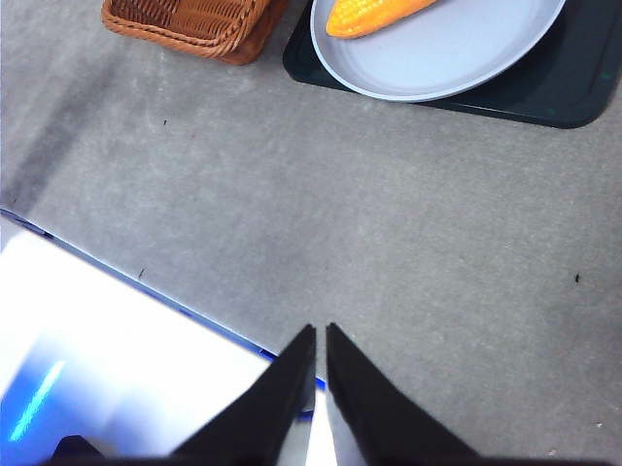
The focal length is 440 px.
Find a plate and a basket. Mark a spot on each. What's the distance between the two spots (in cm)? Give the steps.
Plate: pixel (452, 46), depth: about 34.8 cm
Basket: pixel (227, 31), depth: about 36.7 cm
Gap across the image: about 18.2 cm
Depth gap = 36.7 - 34.8 = 1.9 cm
Total distance = sqrt(gap across the image^2 + depth gap^2) = sqrt(18.2^2 + 1.9^2) = 18.3 cm
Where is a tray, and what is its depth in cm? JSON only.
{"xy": [562, 84], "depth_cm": 30.7}
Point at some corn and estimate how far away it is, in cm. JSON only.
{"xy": [355, 18], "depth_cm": 35.8}
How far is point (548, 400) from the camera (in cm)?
25.7
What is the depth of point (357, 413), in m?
0.076
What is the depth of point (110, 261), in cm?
41.5
